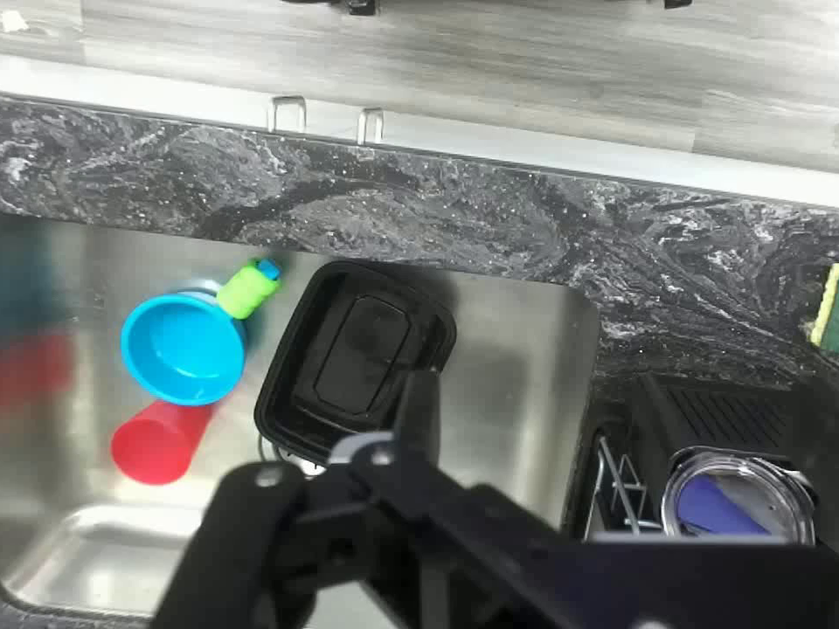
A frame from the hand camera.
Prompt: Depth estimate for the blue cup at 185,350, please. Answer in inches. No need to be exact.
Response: 26

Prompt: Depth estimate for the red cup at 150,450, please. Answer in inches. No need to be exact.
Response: 25

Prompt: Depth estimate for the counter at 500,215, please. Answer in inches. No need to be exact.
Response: 19

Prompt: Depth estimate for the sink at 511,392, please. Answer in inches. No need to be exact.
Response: 28

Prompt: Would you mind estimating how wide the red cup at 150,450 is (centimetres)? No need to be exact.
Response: 7

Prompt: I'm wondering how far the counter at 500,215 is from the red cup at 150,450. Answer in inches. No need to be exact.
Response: 17

